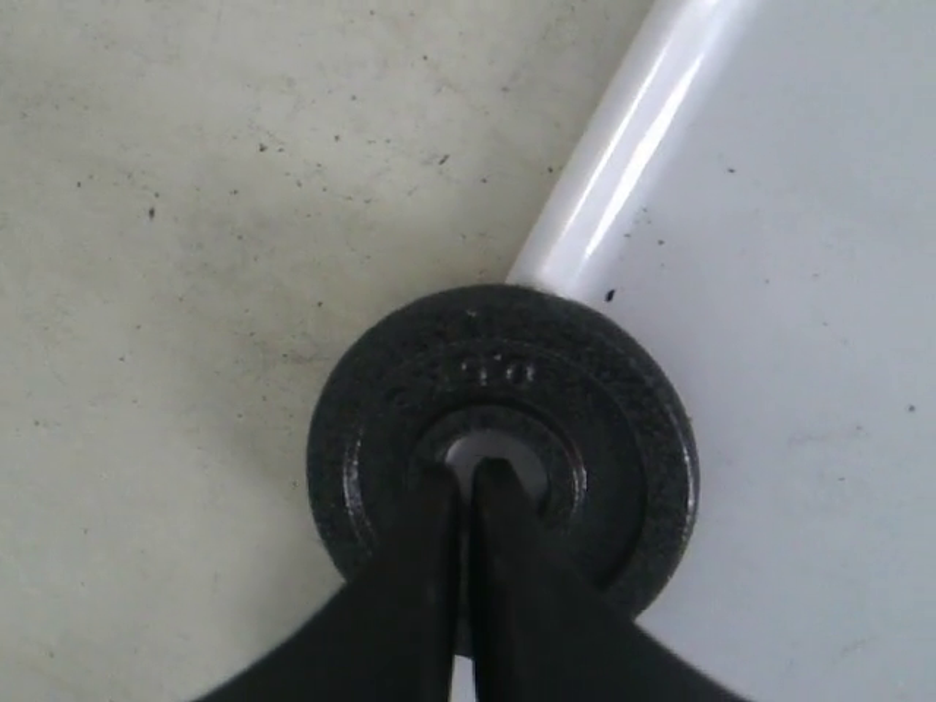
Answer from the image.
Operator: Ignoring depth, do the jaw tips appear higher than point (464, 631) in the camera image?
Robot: Yes.
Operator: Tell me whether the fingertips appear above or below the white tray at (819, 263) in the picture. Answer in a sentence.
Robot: The fingertips appear below the white tray at (819, 263) in the picture.
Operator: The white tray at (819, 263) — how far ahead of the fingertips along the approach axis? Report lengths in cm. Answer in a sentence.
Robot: The remaining forward travel before the fingers are even with the white tray at (819, 263) is 5.4 cm.
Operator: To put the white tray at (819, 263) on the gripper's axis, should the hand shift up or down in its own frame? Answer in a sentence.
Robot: To aim directly at the white tray at (819, 263), the end effector must shift, in its own frame, up.
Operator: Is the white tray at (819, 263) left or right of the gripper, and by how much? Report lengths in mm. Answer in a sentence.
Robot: Taken left-right from the claw, the white tray at (819, 263) is located 81 mm right.
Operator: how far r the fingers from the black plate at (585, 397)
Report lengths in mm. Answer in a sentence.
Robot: Measured from the fingertips, the black plate at (585, 397) is 52 mm away.
